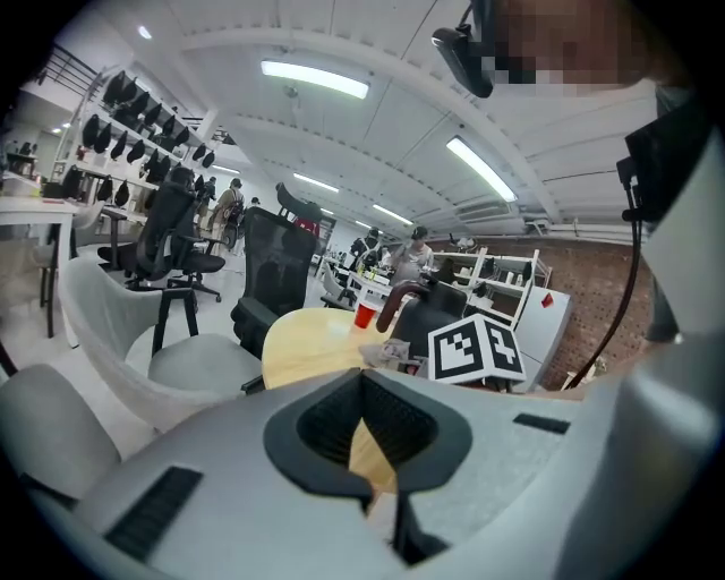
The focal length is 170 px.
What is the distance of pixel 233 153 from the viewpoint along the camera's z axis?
10.986ft

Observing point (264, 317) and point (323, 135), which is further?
point (323, 135)

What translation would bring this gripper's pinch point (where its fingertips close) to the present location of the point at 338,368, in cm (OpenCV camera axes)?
(-4.9, 10.1, 18.5)

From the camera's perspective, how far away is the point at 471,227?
10.792 ft

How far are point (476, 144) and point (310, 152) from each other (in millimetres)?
3177

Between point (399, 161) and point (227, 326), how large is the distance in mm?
3495

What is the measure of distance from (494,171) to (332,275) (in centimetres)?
224.4

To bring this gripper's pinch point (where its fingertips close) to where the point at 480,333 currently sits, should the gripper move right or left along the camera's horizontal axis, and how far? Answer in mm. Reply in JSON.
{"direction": "right", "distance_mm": 101}

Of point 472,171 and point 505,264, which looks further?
point 505,264

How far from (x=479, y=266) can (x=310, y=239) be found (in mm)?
2834

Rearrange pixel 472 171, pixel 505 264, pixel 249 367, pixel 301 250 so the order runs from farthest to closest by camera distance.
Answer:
1. pixel 505 264
2. pixel 472 171
3. pixel 301 250
4. pixel 249 367

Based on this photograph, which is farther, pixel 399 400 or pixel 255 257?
pixel 255 257

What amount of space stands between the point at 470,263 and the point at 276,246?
3.675 m

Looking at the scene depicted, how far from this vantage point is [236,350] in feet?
1.825

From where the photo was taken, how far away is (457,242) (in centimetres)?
349.7

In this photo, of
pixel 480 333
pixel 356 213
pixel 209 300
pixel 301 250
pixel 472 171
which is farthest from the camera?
pixel 356 213

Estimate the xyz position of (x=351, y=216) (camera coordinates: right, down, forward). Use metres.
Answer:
(-0.265, -2.117, 5.067)

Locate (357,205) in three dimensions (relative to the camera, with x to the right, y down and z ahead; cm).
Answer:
(-8.6, -237.1, 480.3)

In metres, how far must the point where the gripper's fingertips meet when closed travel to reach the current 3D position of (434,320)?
0.211

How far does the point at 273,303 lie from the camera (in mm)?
909

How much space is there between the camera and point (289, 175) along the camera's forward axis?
4.141m

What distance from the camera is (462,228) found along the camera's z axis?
3.855 m

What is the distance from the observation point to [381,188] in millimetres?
3938

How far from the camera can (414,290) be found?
300 millimetres

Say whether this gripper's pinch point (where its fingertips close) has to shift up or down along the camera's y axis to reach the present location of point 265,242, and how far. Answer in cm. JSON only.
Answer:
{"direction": "up", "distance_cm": 27.5}

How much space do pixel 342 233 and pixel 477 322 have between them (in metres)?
5.392

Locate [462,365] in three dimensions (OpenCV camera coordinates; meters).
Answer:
(0.091, 0.072, 0.131)
